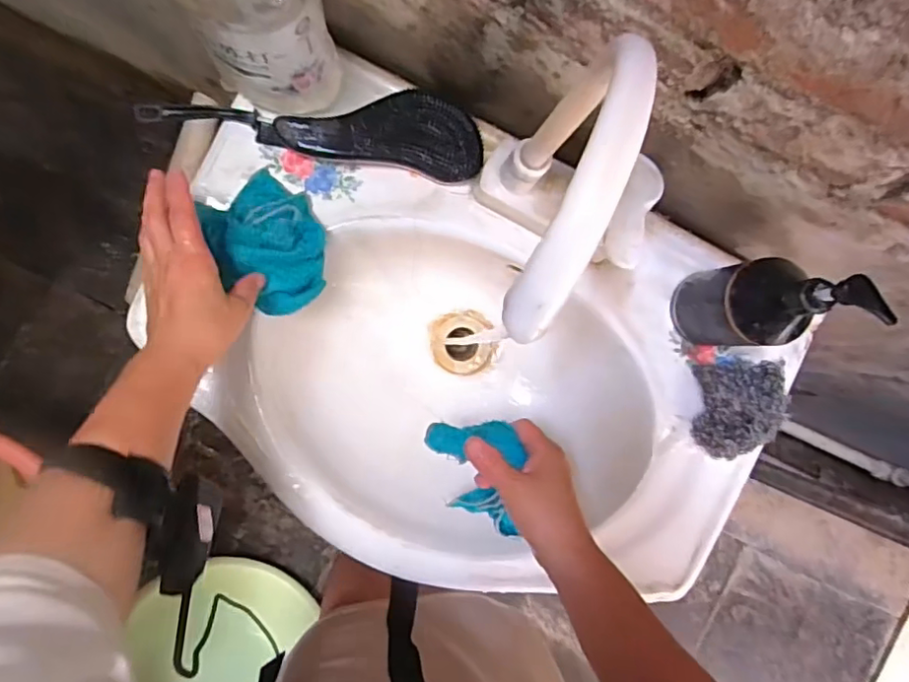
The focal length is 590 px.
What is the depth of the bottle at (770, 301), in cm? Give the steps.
Edge pixels: (671, 323), (877, 287)
Real size parallel to the image plane ≈ 16.5 cm
Size in the image = √((877 − 671)² + (323 − 287)²) = 209 px
Distance from the camera = focal length × real size / size in the image = 590 × 16.5 / 209 = 46.6 cm
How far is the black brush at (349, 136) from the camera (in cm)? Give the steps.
Edge pixels: (135, 105), (476, 175)
Real size parallel to the image plane ≈ 30.4 cm
Size in the image = √((476 − 135)² + (175 − 105)²) = 348 px
Distance from the camera = focal length × real size / size in the image = 590 × 30.4 / 348 = 51.5 cm
